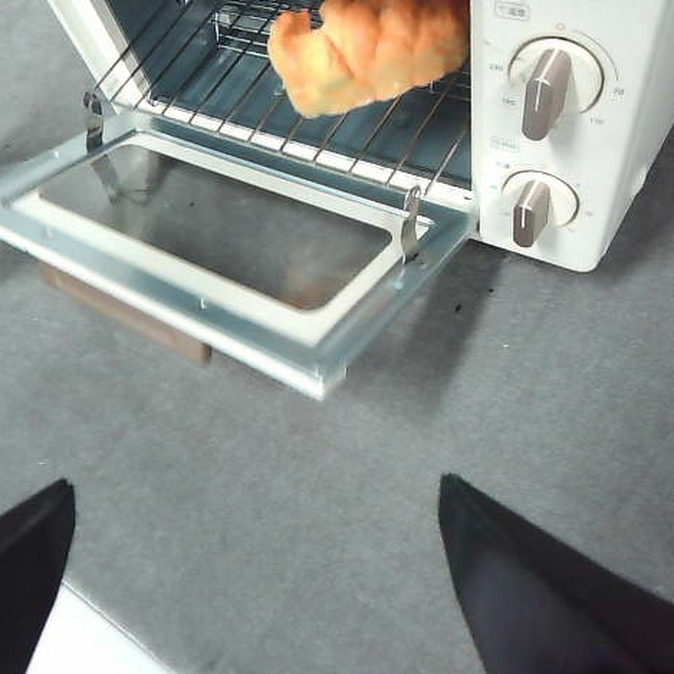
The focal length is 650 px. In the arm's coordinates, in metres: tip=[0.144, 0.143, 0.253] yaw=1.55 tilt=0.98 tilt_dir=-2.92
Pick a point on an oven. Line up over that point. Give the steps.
Oven: pixel (618, 160)
Going straight down, the gripper lands at: (414, 656)
Error right in the picture ≈ 0.122 m
Error up in the picture ≈ 0.177 m
Picture right, in the arm's axes = (cos(yaw), sin(yaw)) = (cos(1.55), sin(1.55)) = (0.021, 1.000)
Picture up, in the arm's axes = (-sin(yaw), cos(yaw)) = (-1.000, 0.021)
Move = error right × picture right + error up × picture up = 0.122 × (0.021, 1.000) + 0.177 × (-1.000, 0.021) = (-0.174, 0.126) m
New position = tip + move = (0.144, 0.143) + (-0.174, 0.126) = (-0.030, 0.269) m
Distance to move = √((-0.174)² + 0.126²) = 0.215 m
Lined up before the move (within 0.02 m)? 0.215 ≥ 0.02, so no
